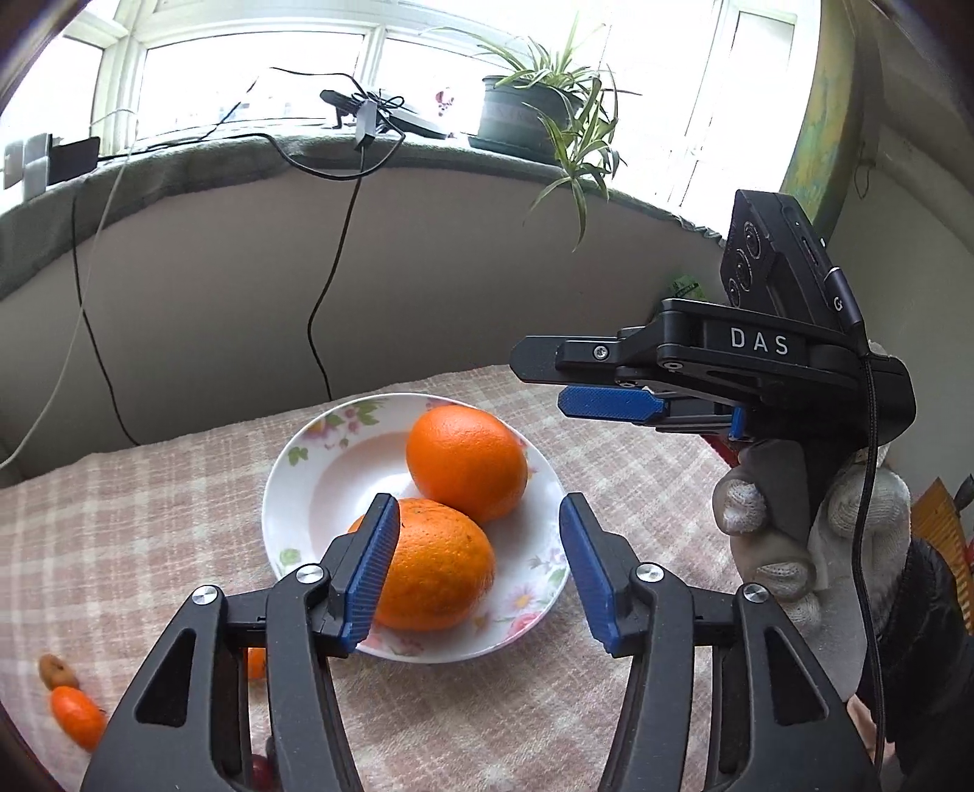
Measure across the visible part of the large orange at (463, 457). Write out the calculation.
Real size: about 7.3 cm
Edges: (410, 431), (524, 488)
Size in the image = sqrt((524 - 410)^2 + (488 - 431)^2) = 127 px
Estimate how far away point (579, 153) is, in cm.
29.1
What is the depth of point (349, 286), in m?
0.359
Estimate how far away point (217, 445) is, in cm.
22.4
